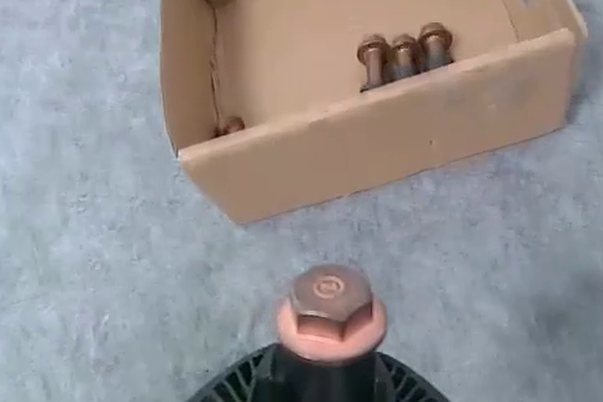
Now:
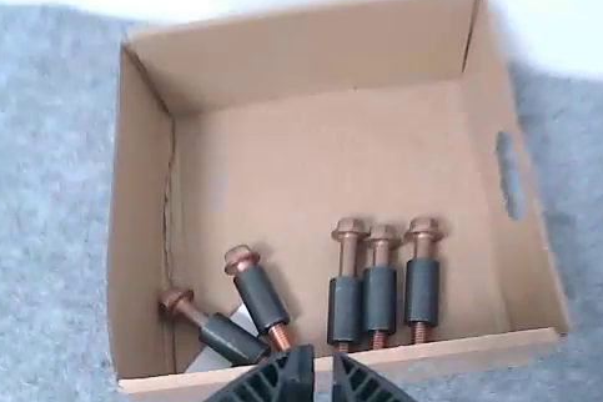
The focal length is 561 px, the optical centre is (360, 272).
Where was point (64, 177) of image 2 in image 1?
[127, 70]
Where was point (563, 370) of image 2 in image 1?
[599, 129]
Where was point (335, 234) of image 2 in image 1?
[360, 52]
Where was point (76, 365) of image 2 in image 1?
[147, 208]
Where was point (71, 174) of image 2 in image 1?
[132, 66]
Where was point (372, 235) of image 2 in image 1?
[393, 45]
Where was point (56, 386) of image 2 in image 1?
[131, 226]
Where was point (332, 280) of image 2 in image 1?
[362, 89]
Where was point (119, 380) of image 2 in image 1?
[178, 152]
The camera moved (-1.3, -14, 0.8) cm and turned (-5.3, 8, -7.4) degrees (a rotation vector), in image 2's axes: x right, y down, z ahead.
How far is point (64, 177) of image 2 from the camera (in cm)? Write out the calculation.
In image 1: (127, 70)
Lens distortion: small
Corrected for the turn = (127, 70) rotated by (5.3, -8, 7.4) degrees = (52, -45)
Disparity in y = -45 - 177 = -222 px
Pixels from centre = -45 - 272 = -317 px
Depth = (focal length * move down - pixels from centre * move ahead) / disparity = (561 * (-14) - (-317) * 0.8) / (-222) = (-7854 - (-253.6)) / (-222) = -7600.4 / (-222) = 34.2 cm
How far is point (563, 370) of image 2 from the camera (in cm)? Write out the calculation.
In image 1: (599, 129)
Lens distortion: small
Corrected for the turn = (599, 129) rotated by (5.3, -8, 7.4) degrees = (535, 108)
Disparity in y = 108 - 370 = -262 px
Pixels from centre = 108 - 272 = -164 px
Depth = (focal length * move down - pixels from centre * move ahead) / disparity = (561 * (-14) - (-164) * 0.8) / (-262) = (-7854 - (-131.2)) / (-262) = -7722.8 / (-262) = 29.5 cm
